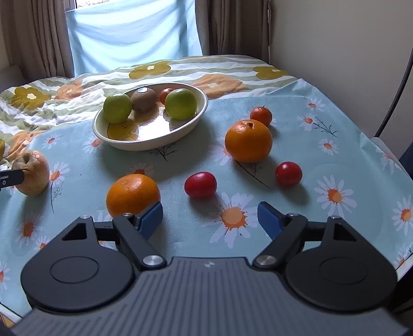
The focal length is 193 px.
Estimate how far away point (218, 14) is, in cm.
115.5
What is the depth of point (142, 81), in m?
0.943
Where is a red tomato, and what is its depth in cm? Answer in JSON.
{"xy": [201, 185], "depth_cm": 20.3}
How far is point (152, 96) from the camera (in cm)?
34.2
